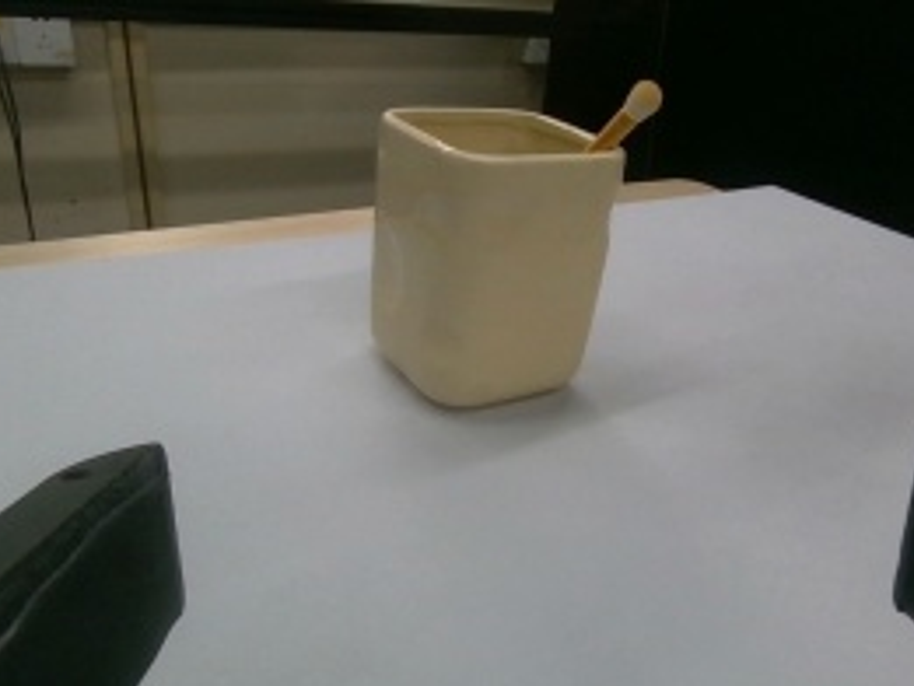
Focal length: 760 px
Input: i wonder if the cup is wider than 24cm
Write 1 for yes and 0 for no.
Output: 0
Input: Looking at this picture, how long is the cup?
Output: 13.6cm
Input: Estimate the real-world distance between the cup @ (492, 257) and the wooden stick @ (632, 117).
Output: 7.8cm
